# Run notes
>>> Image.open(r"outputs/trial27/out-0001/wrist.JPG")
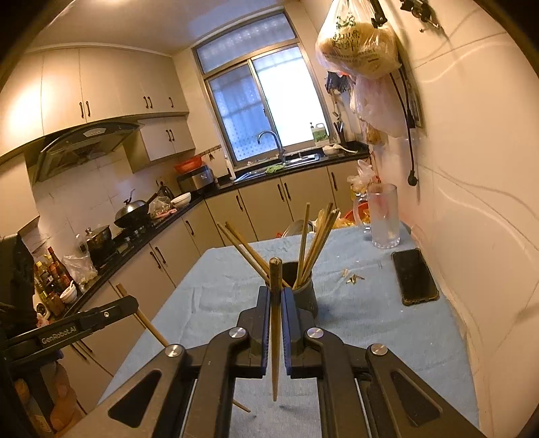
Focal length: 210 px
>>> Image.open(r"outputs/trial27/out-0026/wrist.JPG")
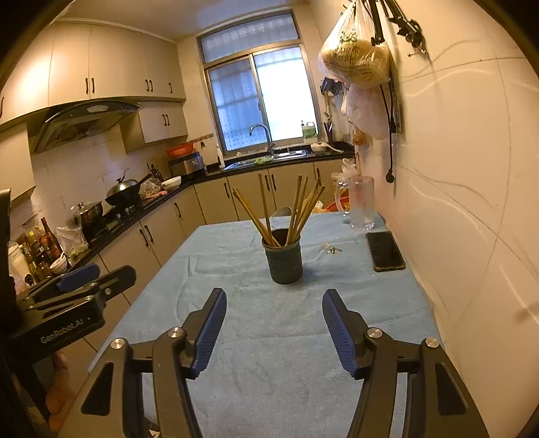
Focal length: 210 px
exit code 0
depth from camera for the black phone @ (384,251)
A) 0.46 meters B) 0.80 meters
A)

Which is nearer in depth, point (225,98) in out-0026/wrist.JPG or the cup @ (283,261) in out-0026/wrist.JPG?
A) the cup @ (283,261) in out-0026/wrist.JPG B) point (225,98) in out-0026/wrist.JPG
A)

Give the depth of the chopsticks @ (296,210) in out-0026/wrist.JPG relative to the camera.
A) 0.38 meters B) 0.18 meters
A)

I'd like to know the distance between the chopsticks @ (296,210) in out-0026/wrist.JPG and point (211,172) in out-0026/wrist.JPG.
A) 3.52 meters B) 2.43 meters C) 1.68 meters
C)

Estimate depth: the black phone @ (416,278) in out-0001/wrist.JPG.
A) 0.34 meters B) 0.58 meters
A)

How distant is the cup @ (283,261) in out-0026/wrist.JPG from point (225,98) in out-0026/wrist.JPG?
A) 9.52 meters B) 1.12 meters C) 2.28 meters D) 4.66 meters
C)

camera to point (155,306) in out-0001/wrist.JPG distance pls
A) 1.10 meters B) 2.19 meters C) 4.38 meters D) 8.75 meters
A)

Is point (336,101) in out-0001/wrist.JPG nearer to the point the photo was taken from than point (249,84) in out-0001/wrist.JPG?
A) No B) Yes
B)

